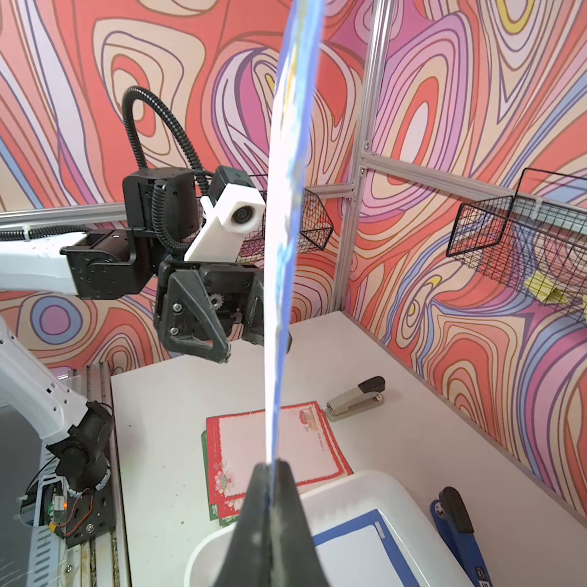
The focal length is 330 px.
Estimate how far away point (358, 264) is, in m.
1.050
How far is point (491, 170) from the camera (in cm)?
64.2
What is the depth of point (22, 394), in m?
0.463
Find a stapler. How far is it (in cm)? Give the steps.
Pixel: (355, 396)
Endpoints: (326, 413), (384, 387)
Size in pixels = sqrt((384 - 326)^2 + (413 - 387)^2) = 64 px
True size: about 14.9 cm
Distance = focal length * true size / size in pixels = 330 * 14.9 / 64 = 76.8 cm
